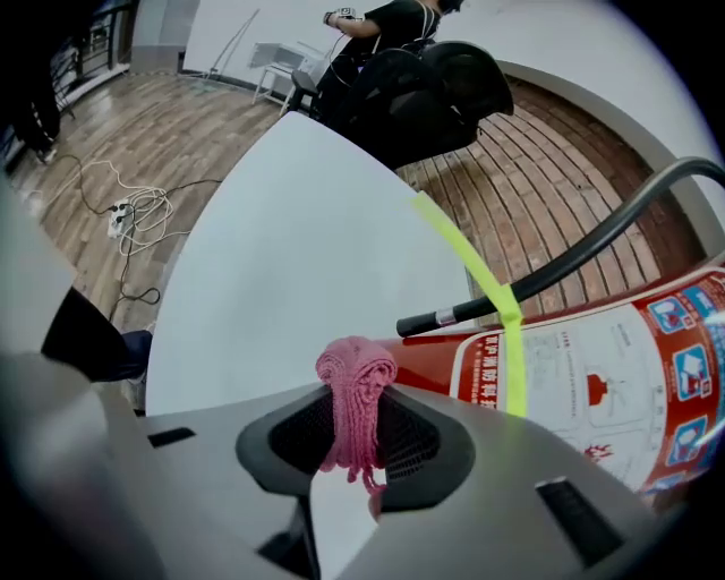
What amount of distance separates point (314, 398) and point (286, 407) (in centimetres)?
1.7

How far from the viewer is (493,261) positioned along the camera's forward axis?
430 mm

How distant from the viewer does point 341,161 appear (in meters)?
0.27

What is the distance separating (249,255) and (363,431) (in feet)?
0.56

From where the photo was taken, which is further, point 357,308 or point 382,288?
point 382,288

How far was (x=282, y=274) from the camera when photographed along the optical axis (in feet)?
0.54

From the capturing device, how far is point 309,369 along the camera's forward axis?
156 millimetres

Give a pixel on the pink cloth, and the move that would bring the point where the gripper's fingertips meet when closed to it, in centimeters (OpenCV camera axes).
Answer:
(355, 384), offset (0.6, -0.5, -1.5)

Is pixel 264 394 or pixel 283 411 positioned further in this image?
pixel 264 394

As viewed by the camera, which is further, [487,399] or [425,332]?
[425,332]

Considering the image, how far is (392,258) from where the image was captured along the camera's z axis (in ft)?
0.90

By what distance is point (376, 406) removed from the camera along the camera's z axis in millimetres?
91

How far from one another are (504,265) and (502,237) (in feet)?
0.31

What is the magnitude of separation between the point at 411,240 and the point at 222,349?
0.34m

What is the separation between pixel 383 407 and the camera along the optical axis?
9.1cm

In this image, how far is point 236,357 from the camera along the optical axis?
12.1cm

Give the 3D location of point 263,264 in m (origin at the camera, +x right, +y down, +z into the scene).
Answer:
(-0.092, -0.034, 0.154)

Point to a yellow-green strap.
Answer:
(480, 282)

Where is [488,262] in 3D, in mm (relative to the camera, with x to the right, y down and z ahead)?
(398, -113, 440)
